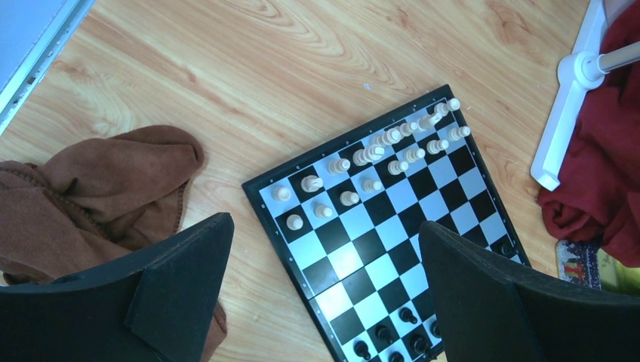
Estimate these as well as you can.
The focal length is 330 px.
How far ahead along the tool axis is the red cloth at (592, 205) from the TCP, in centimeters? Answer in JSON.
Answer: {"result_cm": 16.1}
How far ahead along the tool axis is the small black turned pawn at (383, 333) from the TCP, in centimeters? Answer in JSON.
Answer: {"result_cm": 2.4}
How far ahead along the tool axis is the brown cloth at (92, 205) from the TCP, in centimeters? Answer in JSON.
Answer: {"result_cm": 7.9}
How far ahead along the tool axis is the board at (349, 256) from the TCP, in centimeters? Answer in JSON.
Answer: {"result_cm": 8.9}
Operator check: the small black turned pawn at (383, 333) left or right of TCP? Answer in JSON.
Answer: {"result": "right"}
